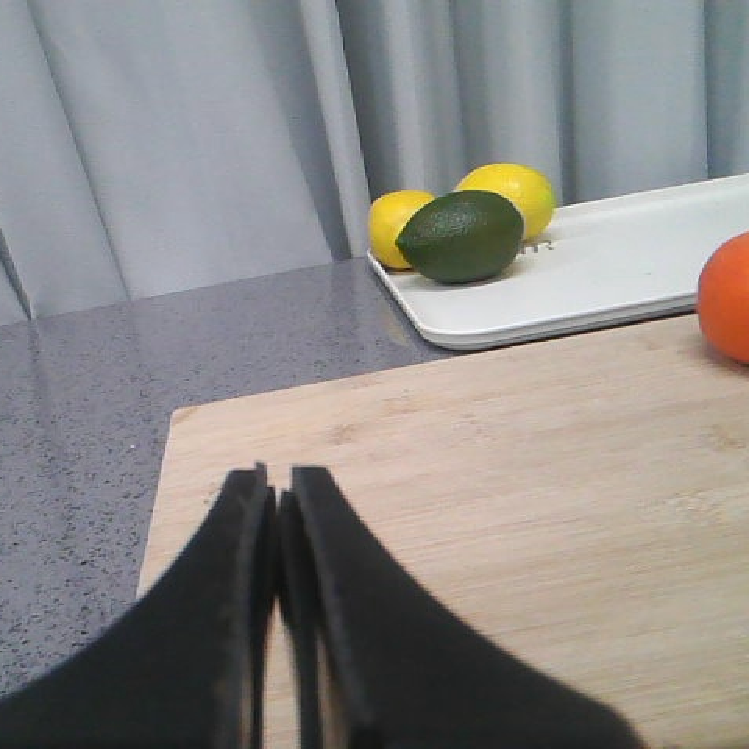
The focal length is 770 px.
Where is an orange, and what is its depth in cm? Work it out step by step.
Position in the image: (740, 294)
Endpoints: (735, 237), (735, 361)
Size in the image = 361 − 237 = 124 px
True size ≈ 5.2 cm
Depth = focal length × true size ÷ size in the image = 770 × 5.2 ÷ 124 = 32.3 cm
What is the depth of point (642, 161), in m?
0.69
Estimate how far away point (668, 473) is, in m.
0.26
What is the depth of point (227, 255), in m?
0.68
